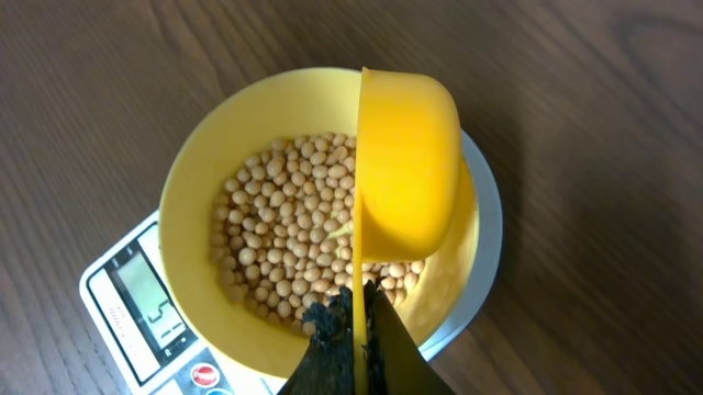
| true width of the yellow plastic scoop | 3 centimeters |
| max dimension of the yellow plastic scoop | 6 centimeters |
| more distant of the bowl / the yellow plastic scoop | the bowl |
